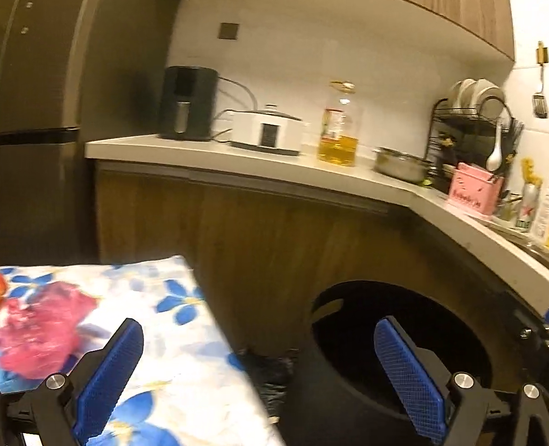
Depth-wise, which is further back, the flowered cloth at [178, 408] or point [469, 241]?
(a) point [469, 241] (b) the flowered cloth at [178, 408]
a
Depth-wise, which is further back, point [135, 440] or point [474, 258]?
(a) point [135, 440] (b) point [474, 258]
b
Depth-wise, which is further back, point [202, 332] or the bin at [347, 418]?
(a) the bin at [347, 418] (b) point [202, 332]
b
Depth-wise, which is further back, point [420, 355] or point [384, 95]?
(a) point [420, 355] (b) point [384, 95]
b
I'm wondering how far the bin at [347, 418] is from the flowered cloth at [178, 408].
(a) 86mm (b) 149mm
b
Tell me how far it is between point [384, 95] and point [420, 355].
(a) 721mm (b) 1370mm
b
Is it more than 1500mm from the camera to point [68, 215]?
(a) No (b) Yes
a
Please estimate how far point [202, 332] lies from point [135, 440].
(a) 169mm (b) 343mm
a
